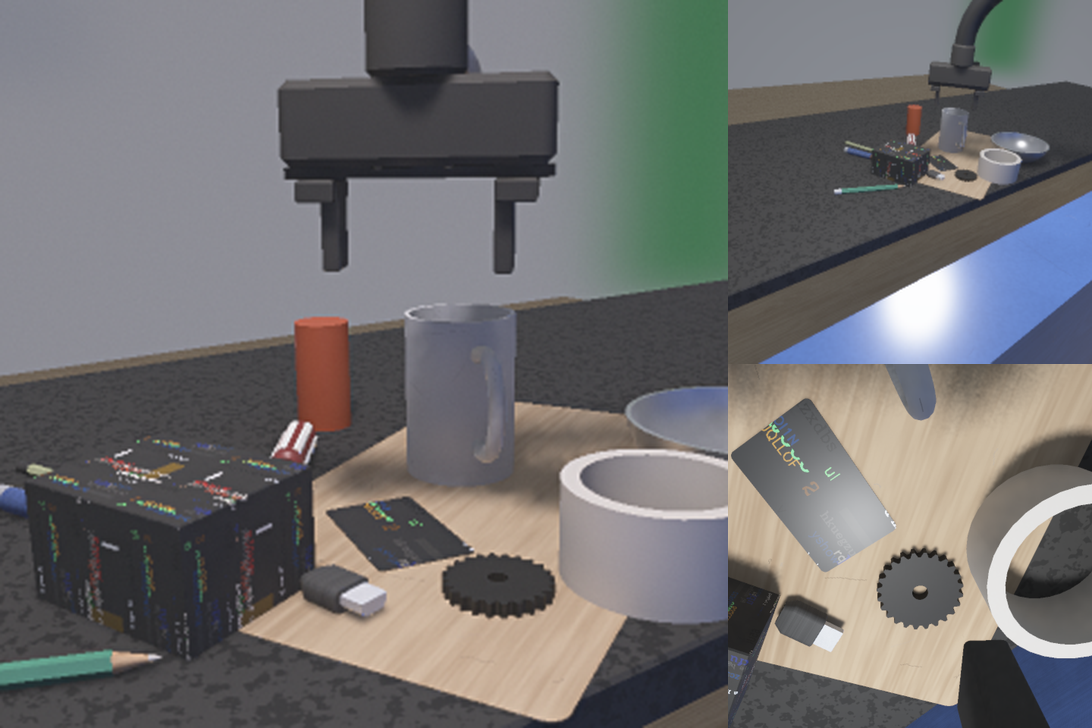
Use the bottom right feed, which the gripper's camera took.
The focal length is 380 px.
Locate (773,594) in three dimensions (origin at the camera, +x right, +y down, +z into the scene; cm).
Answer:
(-8.5, 3.0, 22.9)

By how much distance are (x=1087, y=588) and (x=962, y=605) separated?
2.97 inches

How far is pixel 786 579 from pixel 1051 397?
18.1 cm

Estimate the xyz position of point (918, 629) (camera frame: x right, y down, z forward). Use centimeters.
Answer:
(0.6, 5.5, 25.0)

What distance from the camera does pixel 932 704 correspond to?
0.275 m

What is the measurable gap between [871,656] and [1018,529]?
13.7cm

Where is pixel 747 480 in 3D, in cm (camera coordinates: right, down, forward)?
(-9.1, -3.7, 20.6)

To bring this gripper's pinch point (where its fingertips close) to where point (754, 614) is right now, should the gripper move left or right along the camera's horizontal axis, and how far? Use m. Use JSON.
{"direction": "left", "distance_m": 0.059}

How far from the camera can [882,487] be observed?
213mm

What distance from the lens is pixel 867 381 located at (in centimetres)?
19.2

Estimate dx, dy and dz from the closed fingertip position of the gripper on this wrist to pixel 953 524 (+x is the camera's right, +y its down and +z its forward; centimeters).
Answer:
(5.2, -4.1, 14.3)

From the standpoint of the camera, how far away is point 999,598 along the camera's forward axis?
0.189m

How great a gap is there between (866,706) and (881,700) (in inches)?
0.48

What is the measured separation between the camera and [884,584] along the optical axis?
0.747 ft

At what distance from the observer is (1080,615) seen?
0.730 feet

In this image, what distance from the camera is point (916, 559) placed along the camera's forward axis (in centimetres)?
22.3

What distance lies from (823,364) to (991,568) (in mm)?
131

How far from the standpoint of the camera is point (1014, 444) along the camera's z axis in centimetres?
21.0

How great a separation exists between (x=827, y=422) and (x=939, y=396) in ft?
0.196

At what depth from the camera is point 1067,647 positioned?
0.203m
